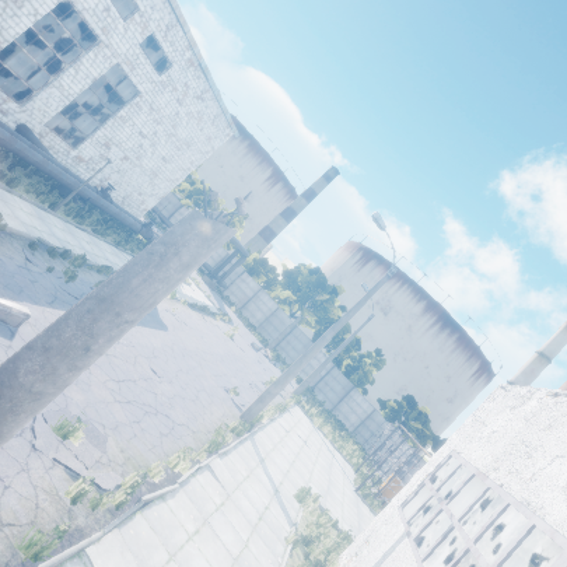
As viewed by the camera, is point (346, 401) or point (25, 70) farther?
point (346, 401)

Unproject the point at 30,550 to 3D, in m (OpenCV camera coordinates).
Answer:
(-3.23, 3.35, 6.15)

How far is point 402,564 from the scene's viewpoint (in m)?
11.3

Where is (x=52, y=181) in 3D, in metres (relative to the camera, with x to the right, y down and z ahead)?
(-12.44, -5.58, 23.70)

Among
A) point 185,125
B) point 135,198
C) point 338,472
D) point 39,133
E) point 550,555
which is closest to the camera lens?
point 550,555

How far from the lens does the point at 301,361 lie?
62.6 feet

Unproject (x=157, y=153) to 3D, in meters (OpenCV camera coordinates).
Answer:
(-8.99, -9.35, 31.05)

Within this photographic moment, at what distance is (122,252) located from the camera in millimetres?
24550

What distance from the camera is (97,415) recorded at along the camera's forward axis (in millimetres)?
10062

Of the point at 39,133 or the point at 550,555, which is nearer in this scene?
the point at 550,555

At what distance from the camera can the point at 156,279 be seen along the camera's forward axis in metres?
3.49

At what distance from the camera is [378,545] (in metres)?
13.6

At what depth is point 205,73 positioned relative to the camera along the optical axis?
27800 millimetres

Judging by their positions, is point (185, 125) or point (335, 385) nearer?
point (185, 125)

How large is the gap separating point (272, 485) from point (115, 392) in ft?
23.7

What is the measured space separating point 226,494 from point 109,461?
4299 mm

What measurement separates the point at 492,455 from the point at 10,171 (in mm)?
19780

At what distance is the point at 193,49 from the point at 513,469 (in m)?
25.9

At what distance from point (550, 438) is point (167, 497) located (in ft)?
26.9

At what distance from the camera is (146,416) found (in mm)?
11996

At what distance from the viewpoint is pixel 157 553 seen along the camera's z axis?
27.5 feet

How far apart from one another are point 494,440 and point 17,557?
36.1 feet

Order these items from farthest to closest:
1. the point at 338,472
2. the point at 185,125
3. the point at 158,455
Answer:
1. the point at 185,125
2. the point at 338,472
3. the point at 158,455
